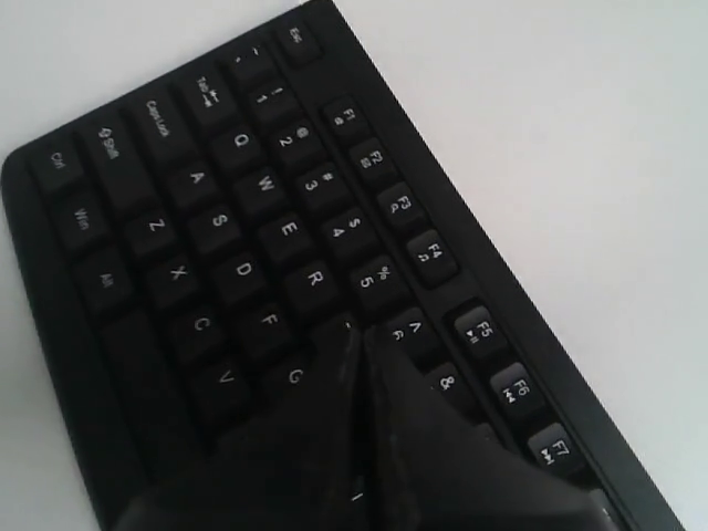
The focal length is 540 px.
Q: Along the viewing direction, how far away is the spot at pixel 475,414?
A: The estimated depth of the spot at pixel 475,414 from the camera is 15.8 cm.
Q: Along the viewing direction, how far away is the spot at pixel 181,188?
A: The estimated depth of the spot at pixel 181,188 from the camera is 18.6 cm.
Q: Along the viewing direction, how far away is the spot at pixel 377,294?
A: The estimated depth of the spot at pixel 377,294 from the camera is 17.0 cm.
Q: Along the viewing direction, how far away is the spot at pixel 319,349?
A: The estimated depth of the spot at pixel 319,349 from the camera is 16.5 cm.
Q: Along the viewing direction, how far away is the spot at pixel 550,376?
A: The estimated depth of the spot at pixel 550,376 from the camera is 16.1 cm.
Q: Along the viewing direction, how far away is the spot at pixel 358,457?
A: The estimated depth of the spot at pixel 358,457 from the camera is 10.7 cm.
